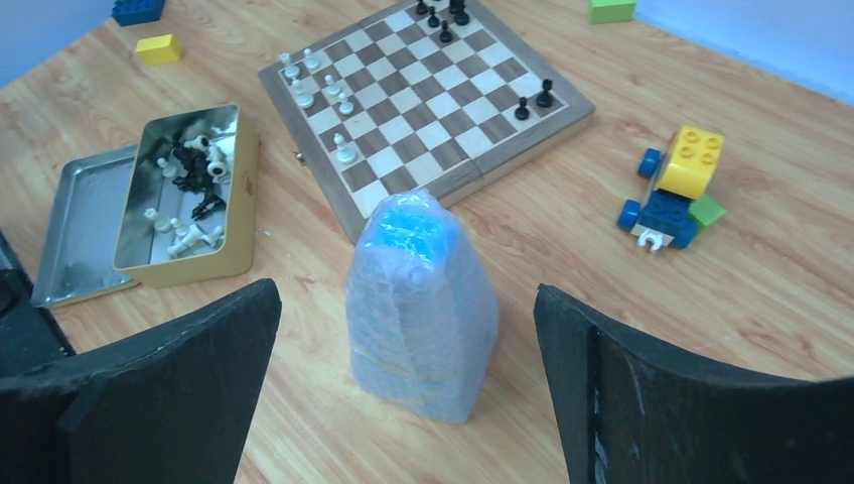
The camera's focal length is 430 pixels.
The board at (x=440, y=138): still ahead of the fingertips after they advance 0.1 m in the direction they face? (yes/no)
yes

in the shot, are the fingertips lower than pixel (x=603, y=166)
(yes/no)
yes

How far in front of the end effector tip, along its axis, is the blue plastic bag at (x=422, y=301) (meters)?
0.024 m

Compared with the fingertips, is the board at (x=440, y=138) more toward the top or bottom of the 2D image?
top

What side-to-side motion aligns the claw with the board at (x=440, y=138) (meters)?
right: 0.023 m

